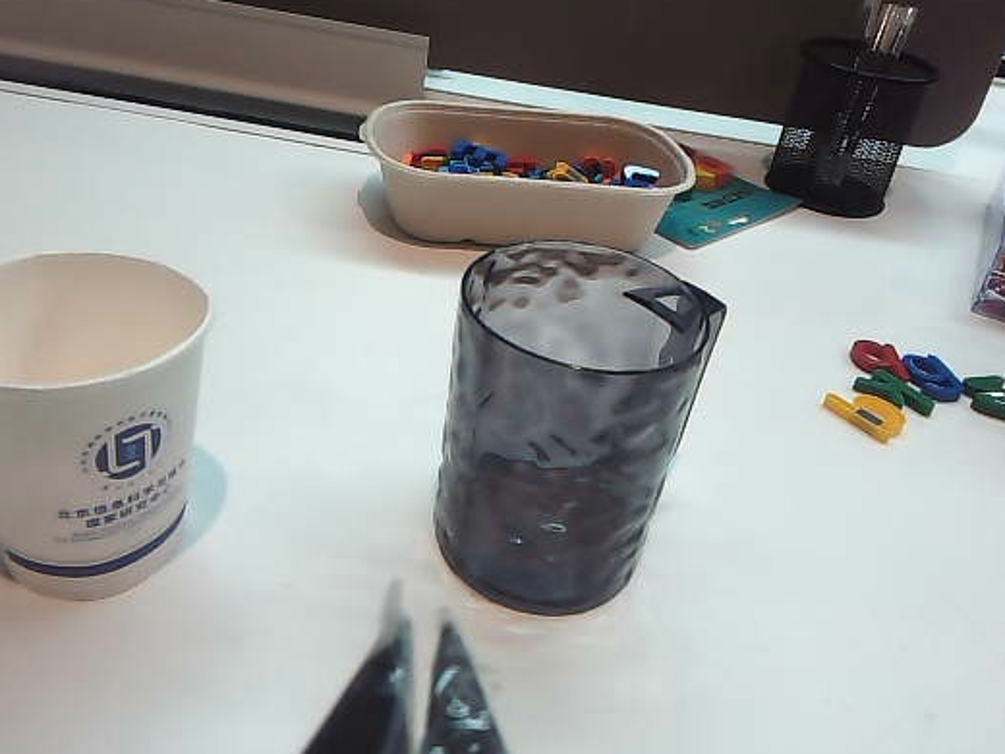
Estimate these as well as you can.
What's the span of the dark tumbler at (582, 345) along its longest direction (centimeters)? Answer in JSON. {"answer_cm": 11.9}
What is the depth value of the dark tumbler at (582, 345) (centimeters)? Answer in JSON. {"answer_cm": 31.2}
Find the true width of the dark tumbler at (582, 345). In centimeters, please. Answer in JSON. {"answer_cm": 6.9}
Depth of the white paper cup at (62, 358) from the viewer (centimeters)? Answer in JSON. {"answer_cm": 27.9}
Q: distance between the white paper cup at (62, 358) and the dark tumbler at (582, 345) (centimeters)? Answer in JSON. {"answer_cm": 17.1}
